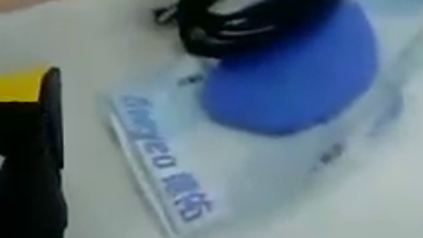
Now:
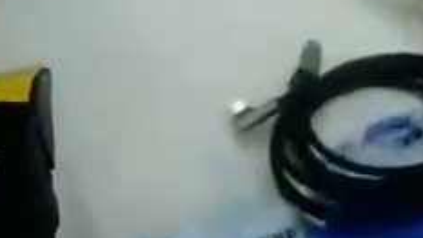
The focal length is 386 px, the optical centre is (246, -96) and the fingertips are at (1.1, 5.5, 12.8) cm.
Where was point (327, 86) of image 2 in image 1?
out of view
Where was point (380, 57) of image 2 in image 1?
out of view
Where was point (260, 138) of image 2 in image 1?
[172, 24]
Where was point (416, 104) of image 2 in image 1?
out of view
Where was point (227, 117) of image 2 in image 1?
[151, 20]
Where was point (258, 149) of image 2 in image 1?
[174, 33]
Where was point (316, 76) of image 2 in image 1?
out of view
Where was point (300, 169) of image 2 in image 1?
[203, 33]
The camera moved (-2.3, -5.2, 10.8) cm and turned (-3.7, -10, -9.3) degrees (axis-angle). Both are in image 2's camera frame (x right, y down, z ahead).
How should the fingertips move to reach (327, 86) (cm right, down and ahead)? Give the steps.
Match in image 1: out of view, so can't triangulate
Depth by eye ≈ 17.9 cm
Right of the camera ≈ 4.1 cm
Down from the camera ≈ 9.3 cm
Offset = (right, down, depth) − fingertips = (4.1, 9.3, 17.9) − (1.1, 5.5, 12.8) = (3.0, 3.8, 5.1) cm
Between the fingers? no
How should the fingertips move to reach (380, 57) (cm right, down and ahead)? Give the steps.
Match in image 1: out of view, so can't triangulate
Depth by eye ≈ 18.7 cm
Right of the camera ≈ 7.2 cm
Down from the camera ≈ 8.2 cm
Offset = (right, down, depth) − fingertips = (7.2, 8.2, 18.7) − (1.1, 5.5, 12.8) = (6.1, 2.7, 5.9) cm
Between the fingers? no
